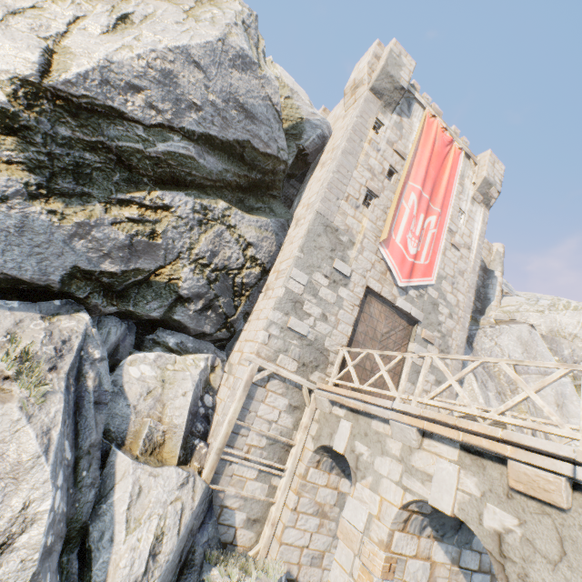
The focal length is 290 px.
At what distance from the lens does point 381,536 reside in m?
5.44

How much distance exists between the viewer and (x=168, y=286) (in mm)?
8398

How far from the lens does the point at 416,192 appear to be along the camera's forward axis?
12.3 m

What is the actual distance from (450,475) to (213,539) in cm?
585

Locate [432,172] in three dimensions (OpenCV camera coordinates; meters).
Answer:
(6.41, -5.38, 13.19)

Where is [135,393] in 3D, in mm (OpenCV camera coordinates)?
(-3823, 2523, 7176)

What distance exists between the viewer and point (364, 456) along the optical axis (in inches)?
260

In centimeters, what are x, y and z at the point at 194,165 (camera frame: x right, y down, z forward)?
(-291, -376, 875)

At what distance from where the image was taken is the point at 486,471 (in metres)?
4.60

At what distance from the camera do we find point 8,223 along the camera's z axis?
227 inches

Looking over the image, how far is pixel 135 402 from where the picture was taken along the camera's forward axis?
7.06 meters

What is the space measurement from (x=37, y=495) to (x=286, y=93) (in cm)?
1547

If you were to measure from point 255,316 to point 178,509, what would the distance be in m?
5.35

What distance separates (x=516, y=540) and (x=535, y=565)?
273 mm

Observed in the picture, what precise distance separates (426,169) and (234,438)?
12915 millimetres

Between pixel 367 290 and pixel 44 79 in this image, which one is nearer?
pixel 44 79

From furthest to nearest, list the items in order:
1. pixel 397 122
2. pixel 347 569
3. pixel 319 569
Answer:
1. pixel 397 122
2. pixel 319 569
3. pixel 347 569

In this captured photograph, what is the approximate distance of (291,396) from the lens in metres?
8.70

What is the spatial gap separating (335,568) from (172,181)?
33.6 feet

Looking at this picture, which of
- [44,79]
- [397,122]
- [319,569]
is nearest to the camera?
[44,79]

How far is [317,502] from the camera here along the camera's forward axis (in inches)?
317

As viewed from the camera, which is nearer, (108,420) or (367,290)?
(108,420)

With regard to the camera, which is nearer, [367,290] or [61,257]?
[61,257]
